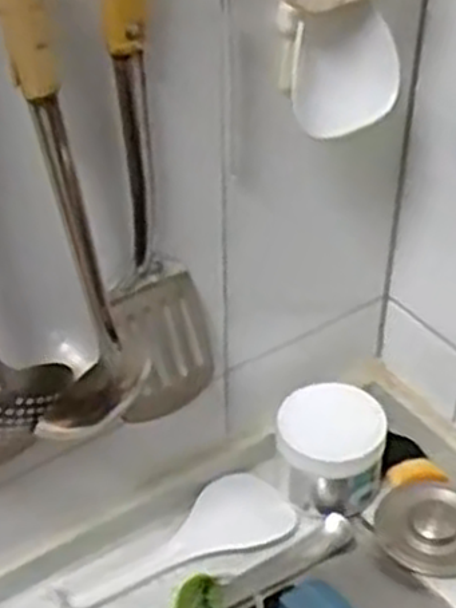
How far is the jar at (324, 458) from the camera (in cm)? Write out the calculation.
Edges: (331, 382), (331, 514)
Actual size ≈ 9.7 cm
Size in the image = 514 - 382 = 132 px
Focal length ≈ 1010 px
Depth = focal length · actual size / size in the image = 1010 · 9.7 / 132 = 74.2 cm
